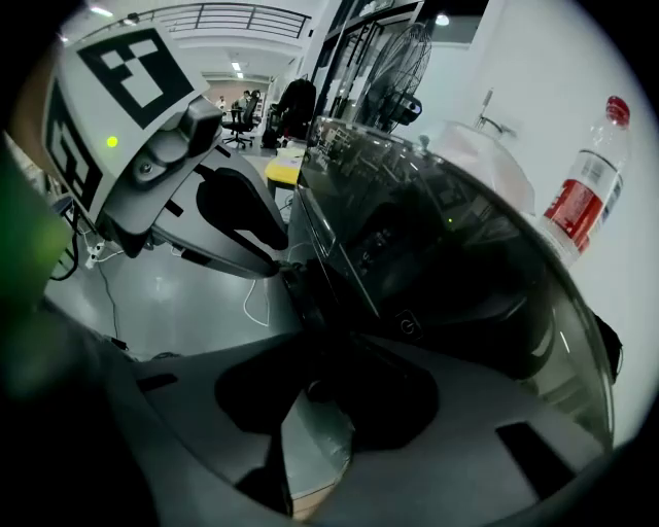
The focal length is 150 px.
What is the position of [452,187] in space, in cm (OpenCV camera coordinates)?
(6.1, -3.6, 6.3)

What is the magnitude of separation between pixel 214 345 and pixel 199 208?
3.018 feet

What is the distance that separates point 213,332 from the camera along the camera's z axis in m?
0.684

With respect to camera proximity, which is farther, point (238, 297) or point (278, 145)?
point (278, 145)

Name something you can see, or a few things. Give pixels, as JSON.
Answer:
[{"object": "power symbol", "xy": [409, 325]}]

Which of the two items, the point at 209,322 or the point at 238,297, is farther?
the point at 238,297

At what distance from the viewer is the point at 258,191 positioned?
129mm

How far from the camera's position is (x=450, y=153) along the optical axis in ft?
0.560

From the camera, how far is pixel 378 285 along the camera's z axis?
109 mm

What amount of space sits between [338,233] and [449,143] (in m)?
0.228

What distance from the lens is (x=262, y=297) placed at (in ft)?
2.934

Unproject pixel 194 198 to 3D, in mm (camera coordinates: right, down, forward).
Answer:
(-76, -34, 68)

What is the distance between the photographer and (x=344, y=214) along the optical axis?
0.132 metres

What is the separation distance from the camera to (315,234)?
0.183m

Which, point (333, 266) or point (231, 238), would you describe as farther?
point (333, 266)

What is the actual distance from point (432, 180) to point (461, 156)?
0.190 m

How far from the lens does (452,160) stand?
171 mm

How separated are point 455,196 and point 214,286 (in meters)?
1.114
